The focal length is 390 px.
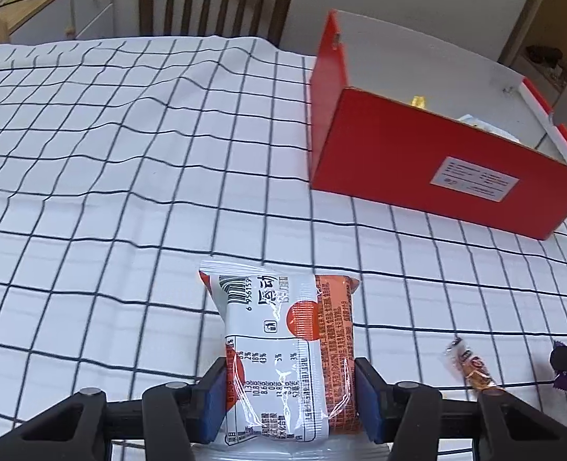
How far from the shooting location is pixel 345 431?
12.8cm

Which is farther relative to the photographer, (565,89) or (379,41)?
(565,89)

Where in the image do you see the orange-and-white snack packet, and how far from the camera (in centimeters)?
[289, 352], 13.7 centimeters

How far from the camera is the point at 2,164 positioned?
11.94 inches

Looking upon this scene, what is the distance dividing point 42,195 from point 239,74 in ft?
0.91

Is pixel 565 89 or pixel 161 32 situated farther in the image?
pixel 565 89

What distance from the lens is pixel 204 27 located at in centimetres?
103.2

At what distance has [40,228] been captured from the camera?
26.8 cm

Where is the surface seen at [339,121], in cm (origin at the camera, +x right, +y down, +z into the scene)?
(4.2, -8.2, 28.5)

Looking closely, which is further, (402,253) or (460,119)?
(460,119)

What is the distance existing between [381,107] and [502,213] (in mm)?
177

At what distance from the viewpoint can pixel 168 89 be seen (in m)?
0.40

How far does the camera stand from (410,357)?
254mm

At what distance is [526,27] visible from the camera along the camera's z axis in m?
2.26

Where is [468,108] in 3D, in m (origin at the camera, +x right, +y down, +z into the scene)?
(0.248, -0.172, 0.475)

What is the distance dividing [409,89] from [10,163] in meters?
0.46

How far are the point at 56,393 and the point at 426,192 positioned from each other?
1.076 feet

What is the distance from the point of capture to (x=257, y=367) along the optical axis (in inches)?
5.20
